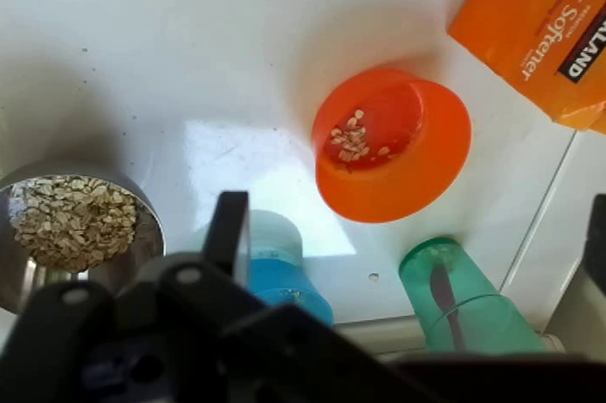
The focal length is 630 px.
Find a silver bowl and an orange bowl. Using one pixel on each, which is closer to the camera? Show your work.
Silver bowl: pixel (7, 276), depth ≈ 41.2 cm
Orange bowl: pixel (392, 122), depth ≈ 47.4 cm
Comparison: 41.2 < 47.4
Closer: silver bowl
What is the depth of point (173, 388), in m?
0.116
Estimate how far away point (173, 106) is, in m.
0.431
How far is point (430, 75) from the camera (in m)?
0.474
